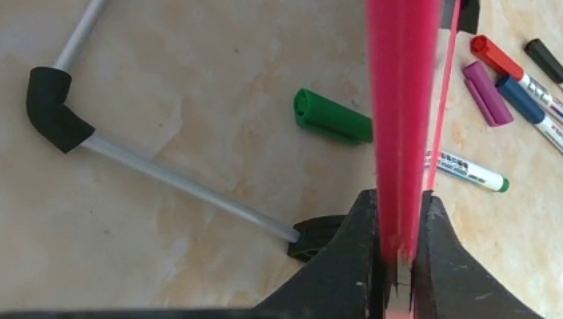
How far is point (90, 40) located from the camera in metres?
0.203

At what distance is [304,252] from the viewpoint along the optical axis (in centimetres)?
22.2

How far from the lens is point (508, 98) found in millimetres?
336

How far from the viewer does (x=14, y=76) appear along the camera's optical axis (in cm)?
18.8

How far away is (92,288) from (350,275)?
11.3 cm

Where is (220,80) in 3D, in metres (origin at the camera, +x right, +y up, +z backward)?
(-0.022, 0.030, -0.227)

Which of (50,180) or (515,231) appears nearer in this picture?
(50,180)

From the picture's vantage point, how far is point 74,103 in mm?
195

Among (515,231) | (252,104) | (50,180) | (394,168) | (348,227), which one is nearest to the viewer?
(394,168)

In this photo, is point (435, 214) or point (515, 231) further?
point (515, 231)

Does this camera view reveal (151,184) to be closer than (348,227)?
No

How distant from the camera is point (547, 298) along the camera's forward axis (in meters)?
0.317

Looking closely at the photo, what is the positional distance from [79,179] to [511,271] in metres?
0.225

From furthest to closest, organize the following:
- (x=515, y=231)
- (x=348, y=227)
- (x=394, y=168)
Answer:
(x=515, y=231)
(x=348, y=227)
(x=394, y=168)

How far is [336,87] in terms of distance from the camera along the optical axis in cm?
26.0

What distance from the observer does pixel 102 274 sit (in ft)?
0.615

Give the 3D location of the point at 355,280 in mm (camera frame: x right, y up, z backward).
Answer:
(12, -19, -93)

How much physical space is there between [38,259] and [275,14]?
0.433 ft

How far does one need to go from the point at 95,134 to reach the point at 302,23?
0.105 meters

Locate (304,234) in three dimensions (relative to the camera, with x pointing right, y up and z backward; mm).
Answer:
(10, -28, -225)

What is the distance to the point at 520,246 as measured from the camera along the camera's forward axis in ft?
1.033

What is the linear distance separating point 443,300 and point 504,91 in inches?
11.09
